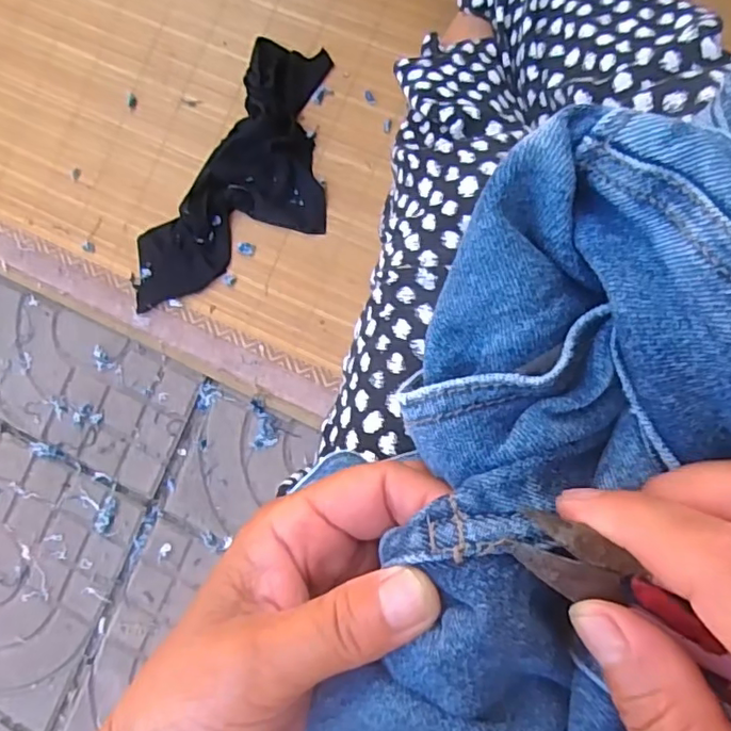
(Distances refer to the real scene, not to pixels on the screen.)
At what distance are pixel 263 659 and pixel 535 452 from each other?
0.091 meters

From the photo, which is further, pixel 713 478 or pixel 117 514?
pixel 117 514

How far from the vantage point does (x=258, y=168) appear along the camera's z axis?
2.138ft

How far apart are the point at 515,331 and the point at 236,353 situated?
52.2 centimetres

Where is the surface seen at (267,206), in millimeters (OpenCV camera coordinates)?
(-106, -173, 656)

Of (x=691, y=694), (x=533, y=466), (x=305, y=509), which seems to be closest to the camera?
(x=691, y=694)

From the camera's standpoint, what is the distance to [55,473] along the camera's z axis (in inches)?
27.30

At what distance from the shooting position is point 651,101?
0.295 m

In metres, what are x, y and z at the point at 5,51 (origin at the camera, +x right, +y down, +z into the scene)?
(-0.424, -0.370, 0.713)

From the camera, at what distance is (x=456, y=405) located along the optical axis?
0.176 m

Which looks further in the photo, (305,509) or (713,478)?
(305,509)

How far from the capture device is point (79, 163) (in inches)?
27.48

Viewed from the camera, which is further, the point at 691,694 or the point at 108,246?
the point at 108,246

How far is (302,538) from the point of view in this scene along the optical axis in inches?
7.43

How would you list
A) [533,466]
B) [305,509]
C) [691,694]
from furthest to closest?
[305,509]
[533,466]
[691,694]

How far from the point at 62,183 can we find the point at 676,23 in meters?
0.634

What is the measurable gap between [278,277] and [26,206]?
12.50 inches

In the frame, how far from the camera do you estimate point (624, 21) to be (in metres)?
0.356

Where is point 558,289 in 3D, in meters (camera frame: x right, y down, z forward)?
(0.056, -0.022, 0.175)

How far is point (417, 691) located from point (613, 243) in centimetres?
13.3

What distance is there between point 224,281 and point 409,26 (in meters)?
0.342

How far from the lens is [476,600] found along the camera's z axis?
0.152m

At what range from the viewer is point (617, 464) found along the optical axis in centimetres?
17.1
